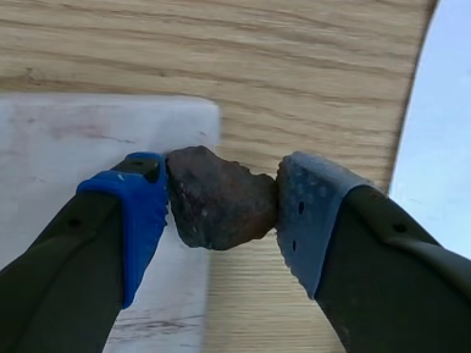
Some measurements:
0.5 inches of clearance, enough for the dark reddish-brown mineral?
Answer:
Nope
